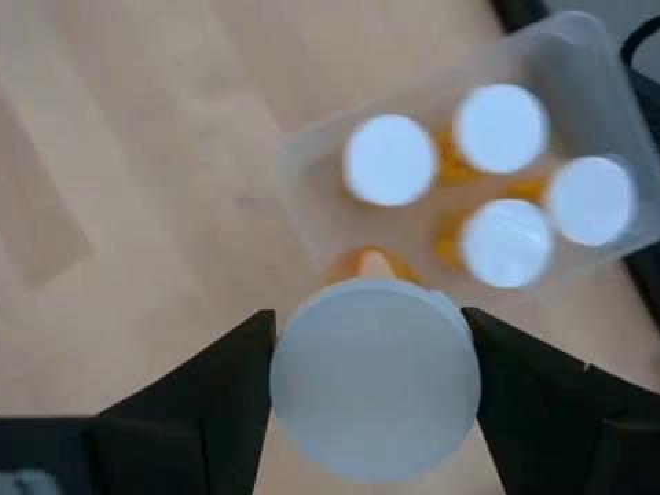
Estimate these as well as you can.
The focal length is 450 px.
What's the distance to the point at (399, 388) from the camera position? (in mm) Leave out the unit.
93

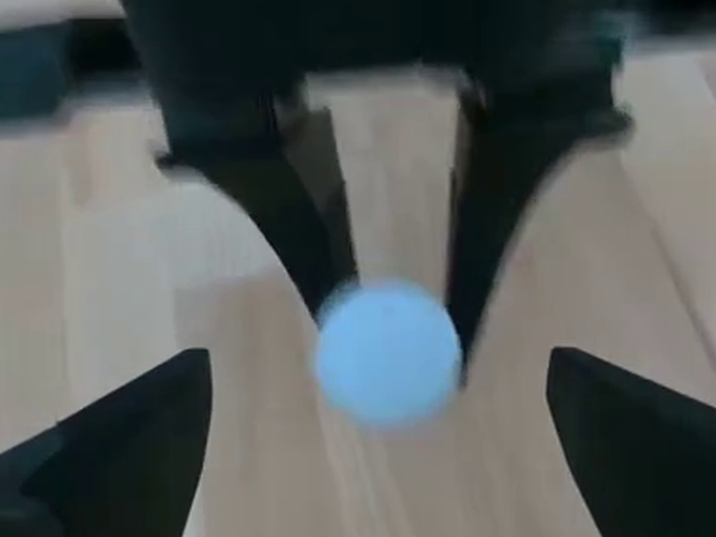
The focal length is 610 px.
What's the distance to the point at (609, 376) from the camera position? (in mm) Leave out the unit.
93

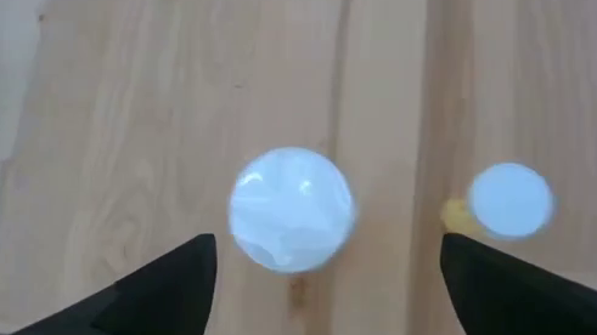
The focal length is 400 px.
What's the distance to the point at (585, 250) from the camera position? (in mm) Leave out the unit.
189

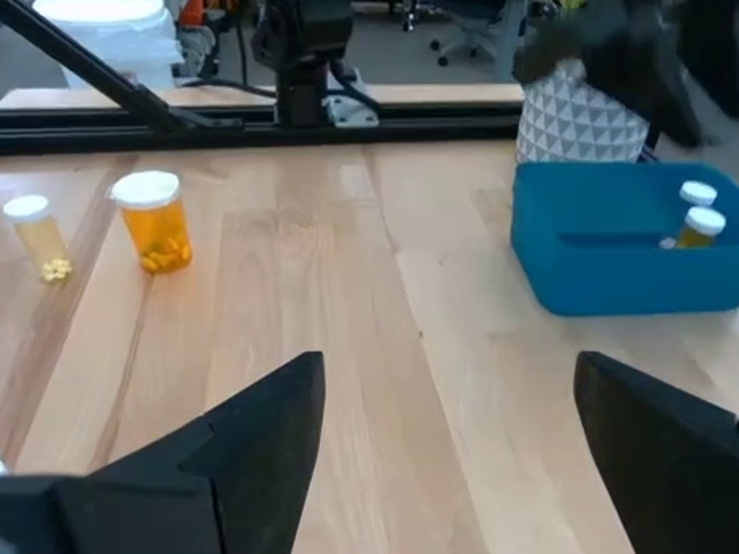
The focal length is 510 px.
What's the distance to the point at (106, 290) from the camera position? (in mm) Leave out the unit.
386

